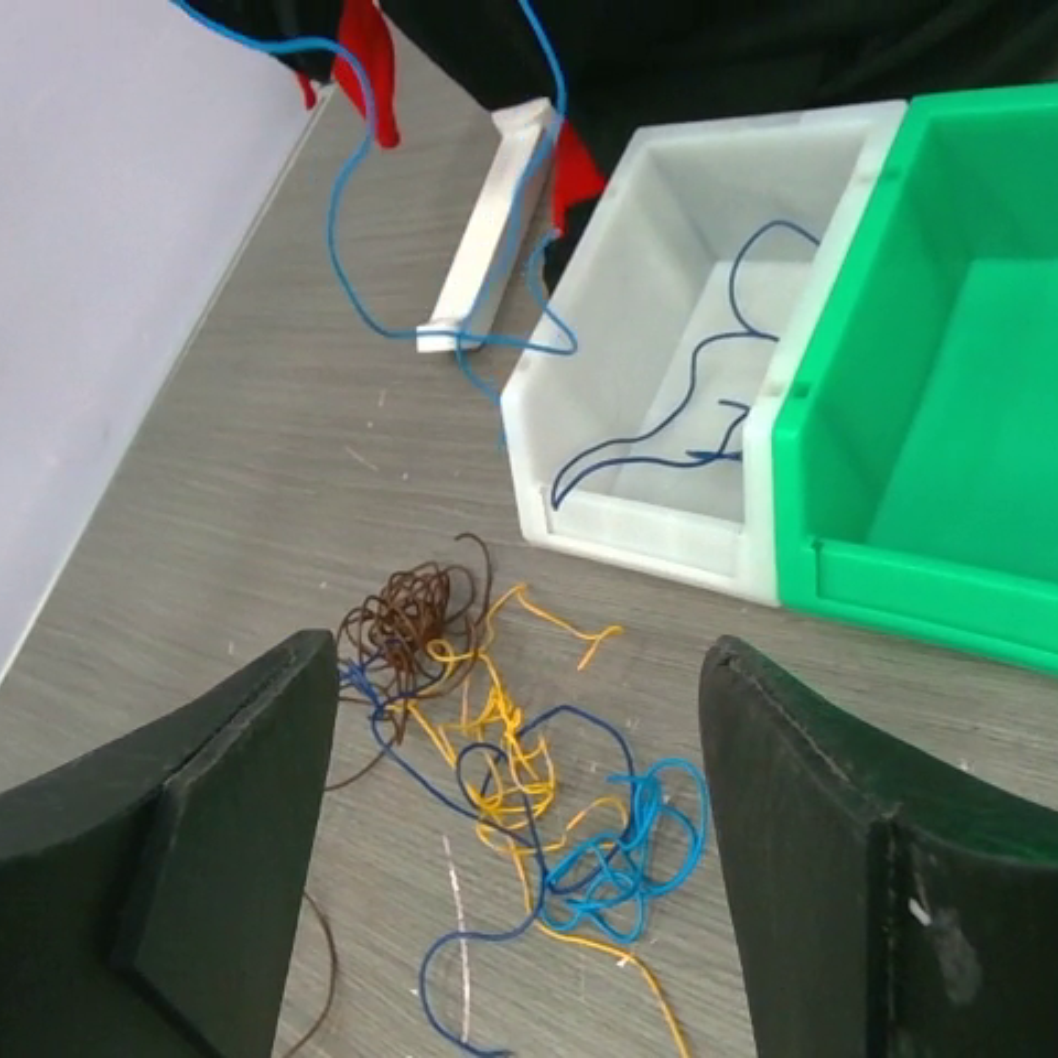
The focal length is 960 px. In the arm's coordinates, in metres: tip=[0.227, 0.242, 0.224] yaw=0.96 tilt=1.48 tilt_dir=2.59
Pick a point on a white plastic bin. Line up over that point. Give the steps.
White plastic bin: at (715, 177)
Going straight down, the gripper lands at: (882, 911)
Gap right in the image ≈ 0.005 m (measured in the arm's xy plane; from this camera angle, the point appears left of the landing spot)
Gap up in the image ≈ 0.286 m
Image right, in the arm's axes = (cos(yaw), sin(yaw)) = (cos(0.96), sin(0.96)) = (0.574, 0.819)
Image up, in the arm's axes = (-sin(yaw), cos(yaw)) = (-0.819, 0.574)
Move = gap right * image right + gap up * image up = 0.005 * (0.574, 0.819) + 0.286 * (-0.819, 0.574) = (-0.231, 0.168) m
Target = tip + move = (0.227, 0.242) + (-0.231, 0.168) = (-0.004, 0.410) m
Length of the move = sqrt((-0.231)^2 + 0.168^2) = 0.286 m
Lined up to begin with (within 0.02 m)? 0.286 >= 0.02, so no
